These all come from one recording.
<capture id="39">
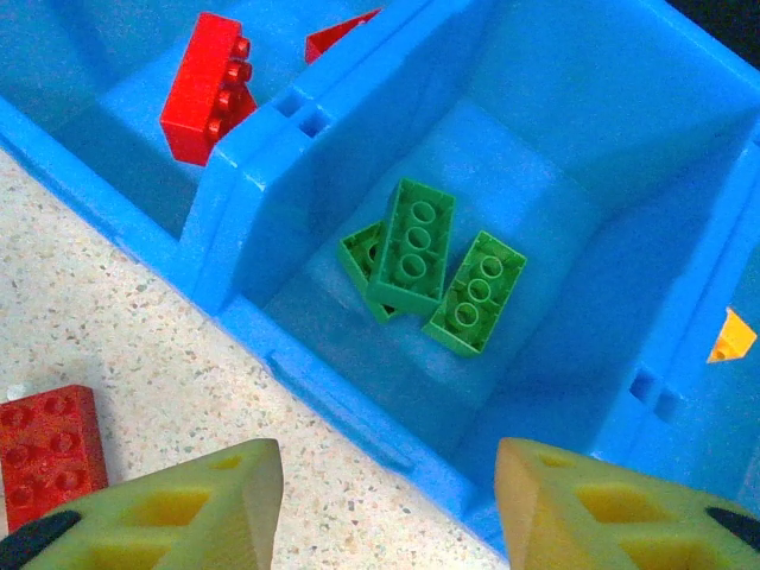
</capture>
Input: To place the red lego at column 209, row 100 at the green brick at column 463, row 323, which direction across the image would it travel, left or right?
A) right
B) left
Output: A) right
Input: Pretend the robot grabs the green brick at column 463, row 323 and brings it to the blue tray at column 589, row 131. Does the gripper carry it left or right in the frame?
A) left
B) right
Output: B) right
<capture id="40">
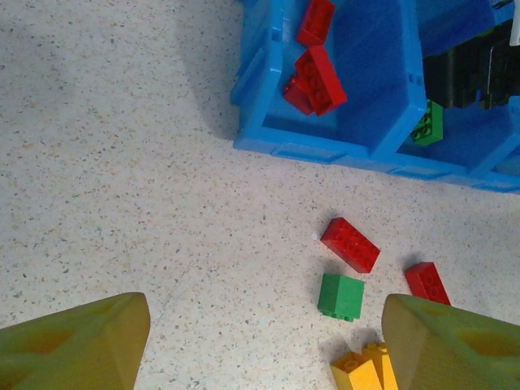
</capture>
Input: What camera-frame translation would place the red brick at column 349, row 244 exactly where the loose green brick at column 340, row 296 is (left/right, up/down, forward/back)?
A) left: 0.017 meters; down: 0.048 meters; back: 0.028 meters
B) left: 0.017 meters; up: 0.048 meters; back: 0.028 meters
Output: A) left: 0.017 meters; down: 0.048 meters; back: 0.028 meters
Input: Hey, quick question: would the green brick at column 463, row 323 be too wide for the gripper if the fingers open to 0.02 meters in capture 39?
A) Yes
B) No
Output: A) Yes
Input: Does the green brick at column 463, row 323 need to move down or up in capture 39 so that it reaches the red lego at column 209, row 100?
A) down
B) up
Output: B) up
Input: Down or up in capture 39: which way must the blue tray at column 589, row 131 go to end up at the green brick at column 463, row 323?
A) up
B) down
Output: B) down
